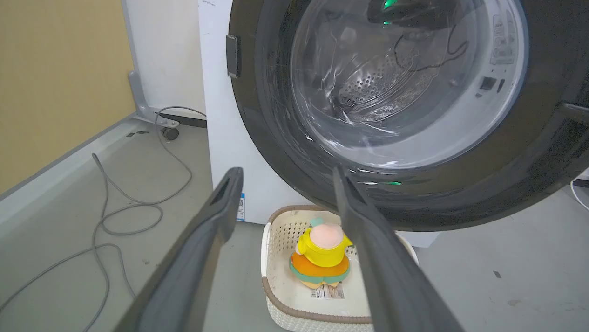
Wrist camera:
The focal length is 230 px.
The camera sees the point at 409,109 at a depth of 46 cm.
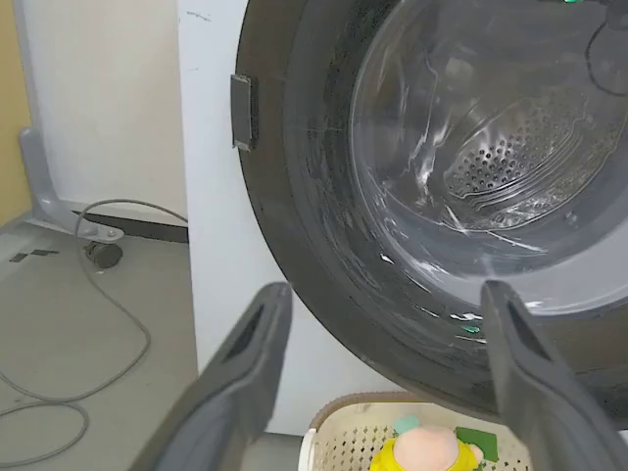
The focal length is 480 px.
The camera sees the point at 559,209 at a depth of 49 cm.
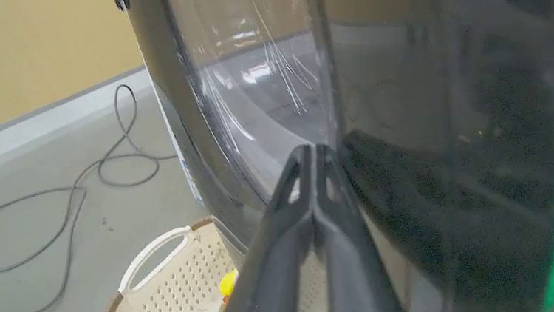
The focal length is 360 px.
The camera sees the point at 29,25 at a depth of 91 cm.
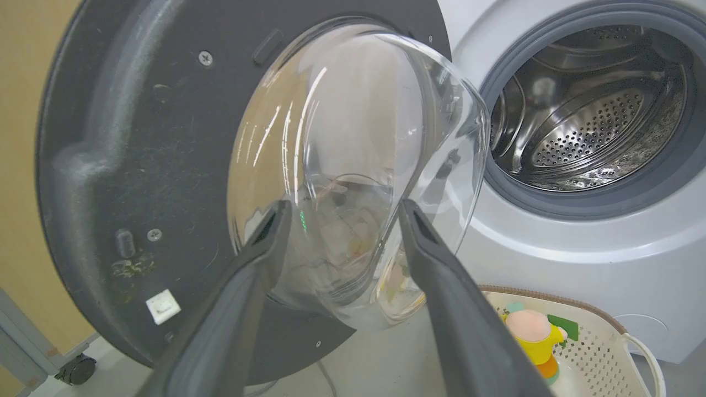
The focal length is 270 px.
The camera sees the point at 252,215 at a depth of 20 cm.
